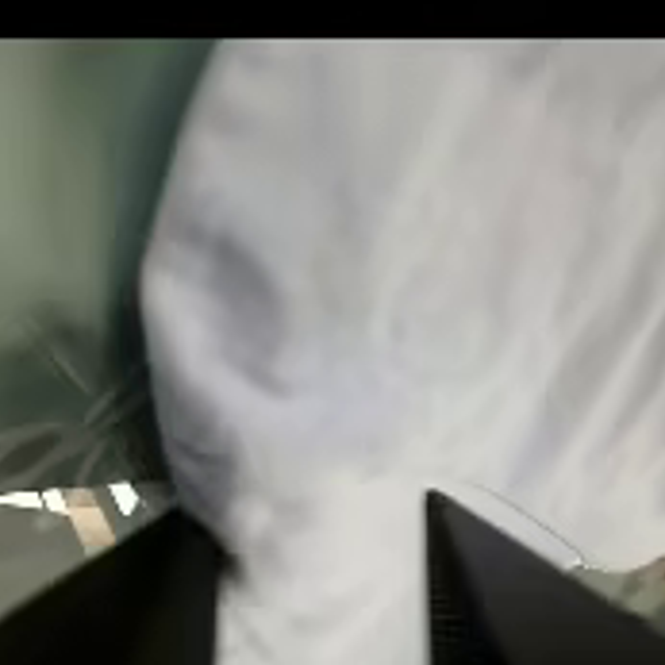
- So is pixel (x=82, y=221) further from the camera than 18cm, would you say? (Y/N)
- N
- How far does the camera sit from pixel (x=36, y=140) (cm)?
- 11.3cm
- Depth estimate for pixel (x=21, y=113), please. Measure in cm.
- 11.0cm
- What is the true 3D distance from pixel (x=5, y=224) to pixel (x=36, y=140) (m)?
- 0.012m
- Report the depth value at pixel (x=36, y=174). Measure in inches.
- 4.6in
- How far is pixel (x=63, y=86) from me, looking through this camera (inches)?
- 4.4in
